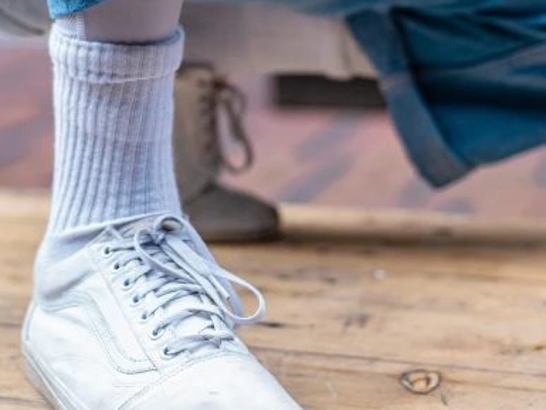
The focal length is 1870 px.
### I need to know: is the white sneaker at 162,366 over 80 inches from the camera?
no

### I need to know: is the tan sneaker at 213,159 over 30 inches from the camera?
yes

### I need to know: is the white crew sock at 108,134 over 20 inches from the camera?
yes

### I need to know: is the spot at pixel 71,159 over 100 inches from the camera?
no

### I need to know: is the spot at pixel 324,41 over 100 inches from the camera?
no

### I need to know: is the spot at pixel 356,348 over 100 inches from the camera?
no

